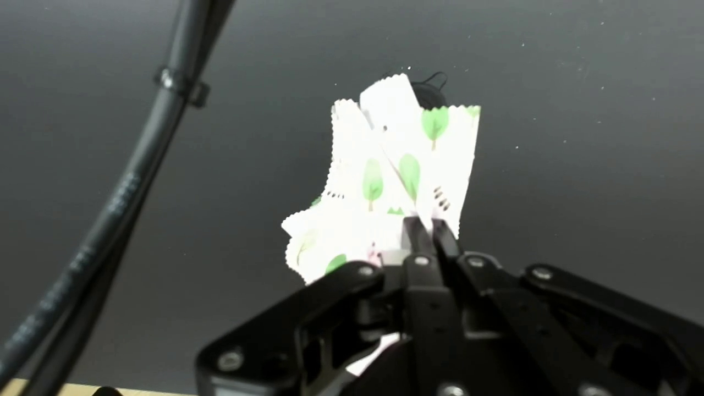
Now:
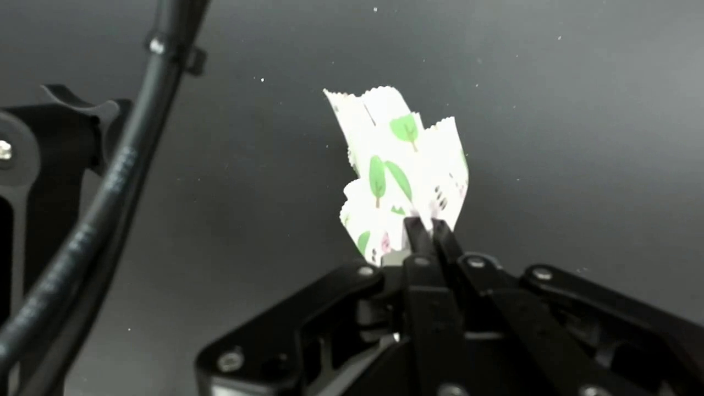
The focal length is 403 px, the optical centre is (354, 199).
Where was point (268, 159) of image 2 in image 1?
hidden
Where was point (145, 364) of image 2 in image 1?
hidden
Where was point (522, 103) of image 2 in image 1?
[646, 29]
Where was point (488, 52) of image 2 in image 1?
out of view
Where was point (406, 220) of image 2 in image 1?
moved
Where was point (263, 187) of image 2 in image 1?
hidden
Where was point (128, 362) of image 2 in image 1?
hidden
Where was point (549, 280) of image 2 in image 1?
on the gripper
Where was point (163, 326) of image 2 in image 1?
hidden
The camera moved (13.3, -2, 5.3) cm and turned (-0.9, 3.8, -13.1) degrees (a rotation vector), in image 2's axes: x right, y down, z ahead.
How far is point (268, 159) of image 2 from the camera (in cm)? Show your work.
Same point in image 1: hidden, so can't triangulate
Depth: about 35.4 cm
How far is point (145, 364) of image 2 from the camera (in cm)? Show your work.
Same point in image 1: hidden, so can't triangulate
Depth: about 42.6 cm
